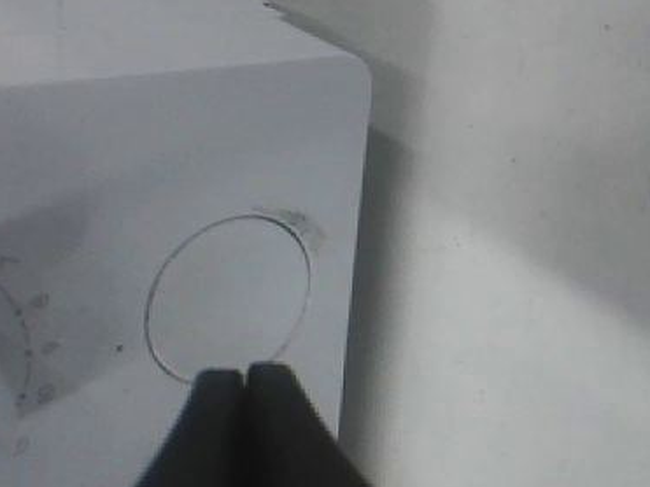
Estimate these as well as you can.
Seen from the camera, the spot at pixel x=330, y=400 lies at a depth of 187 millimetres.
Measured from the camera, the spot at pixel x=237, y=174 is 150 millimetres away.
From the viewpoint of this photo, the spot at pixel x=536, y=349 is 157 millimetres away.
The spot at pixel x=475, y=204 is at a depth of 165 millimetres.
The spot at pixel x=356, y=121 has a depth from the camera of 160 millimetres.
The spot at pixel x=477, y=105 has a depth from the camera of 161 millimetres.
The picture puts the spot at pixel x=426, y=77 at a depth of 171 millimetres.
